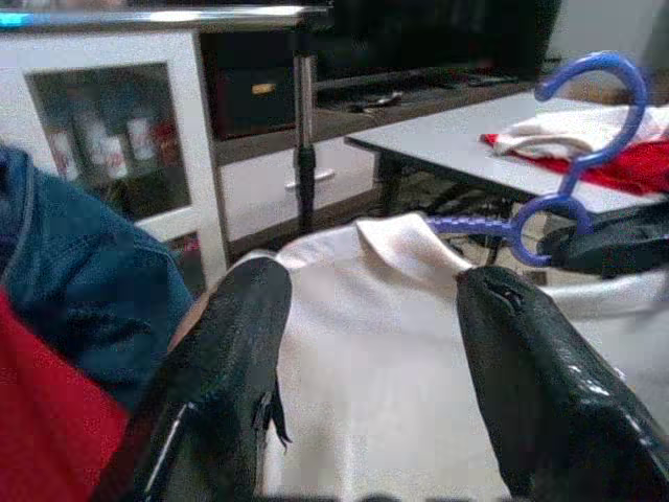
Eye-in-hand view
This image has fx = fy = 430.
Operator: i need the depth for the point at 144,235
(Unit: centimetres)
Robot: 32.4cm.
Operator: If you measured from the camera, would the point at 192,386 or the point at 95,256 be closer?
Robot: The point at 192,386.
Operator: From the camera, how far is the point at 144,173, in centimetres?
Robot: 90.1cm.
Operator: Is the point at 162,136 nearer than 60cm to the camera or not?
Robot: Nope.
